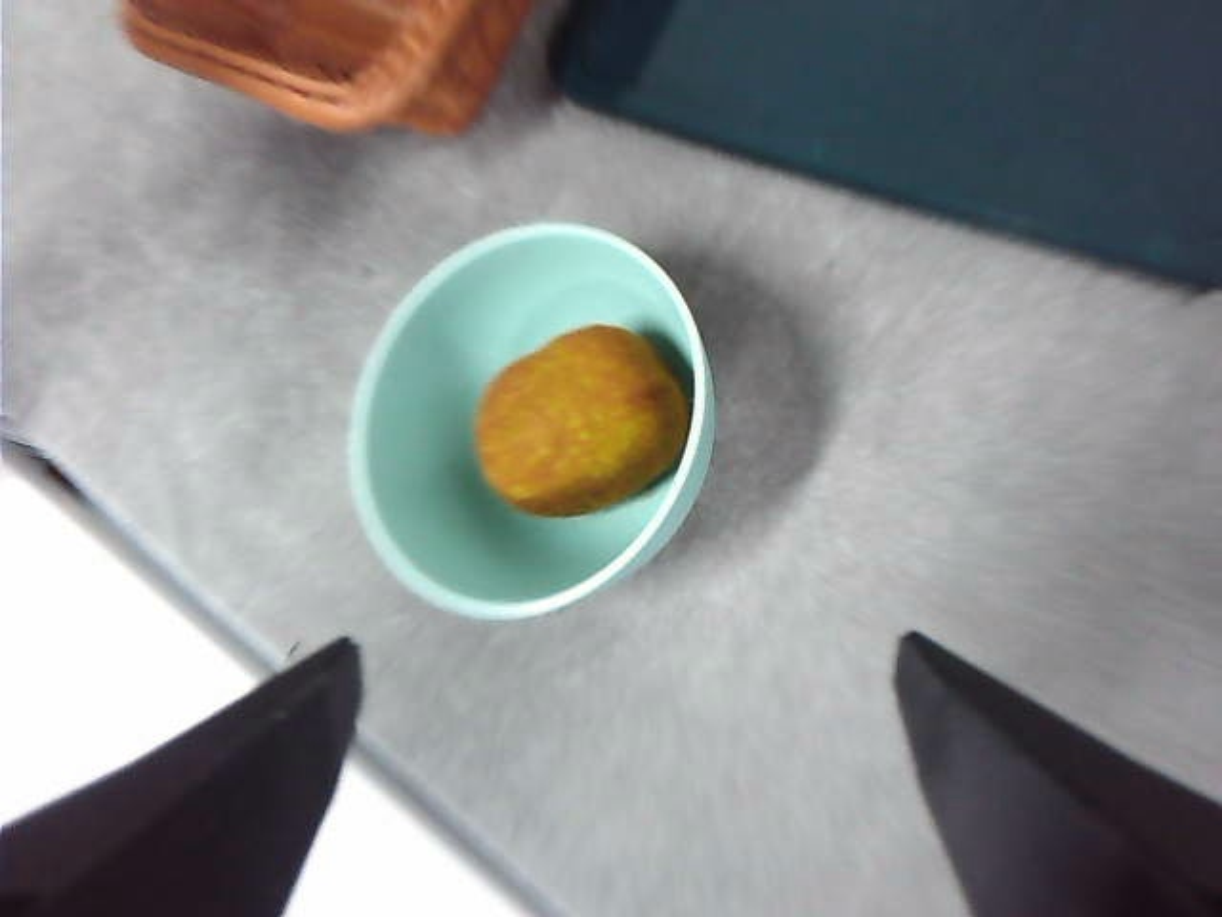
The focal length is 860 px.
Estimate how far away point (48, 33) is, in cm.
51.5
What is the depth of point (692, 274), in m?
0.306
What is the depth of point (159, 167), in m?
0.441
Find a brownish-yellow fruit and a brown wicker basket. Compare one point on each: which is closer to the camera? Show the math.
Brownish-yellow fruit: pixel (583, 421), depth ≈ 26.1 cm
Brown wicker basket: pixel (340, 65), depth ≈ 39.3 cm
Compare the depths: 26.1 < 39.3
Answer: brownish-yellow fruit
